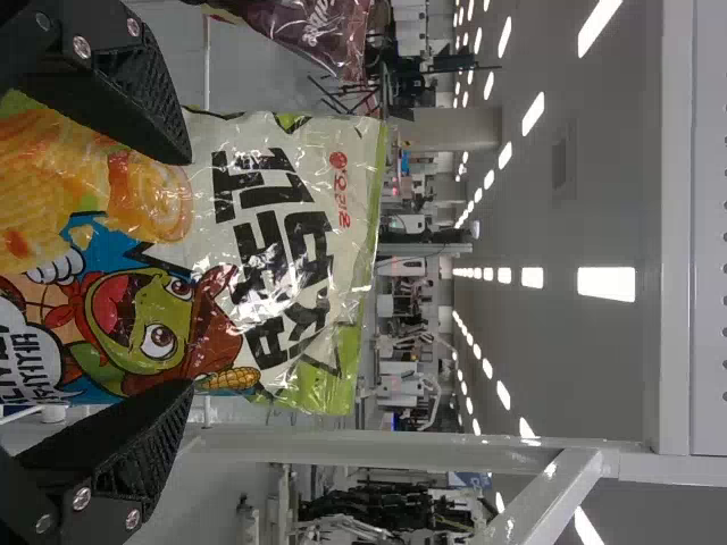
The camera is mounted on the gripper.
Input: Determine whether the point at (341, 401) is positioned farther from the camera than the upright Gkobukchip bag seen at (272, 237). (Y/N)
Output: Y.
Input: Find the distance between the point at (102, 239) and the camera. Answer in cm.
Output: It's about 17.6 cm away.
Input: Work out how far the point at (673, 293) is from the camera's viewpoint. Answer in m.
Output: The point at (673, 293) sits about 0.224 m away.
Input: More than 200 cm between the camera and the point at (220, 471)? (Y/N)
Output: Y.
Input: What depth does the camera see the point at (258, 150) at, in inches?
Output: I'd estimate 8.5 in.
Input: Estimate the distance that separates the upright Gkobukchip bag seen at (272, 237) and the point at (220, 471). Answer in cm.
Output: Estimated: 263.7 cm.
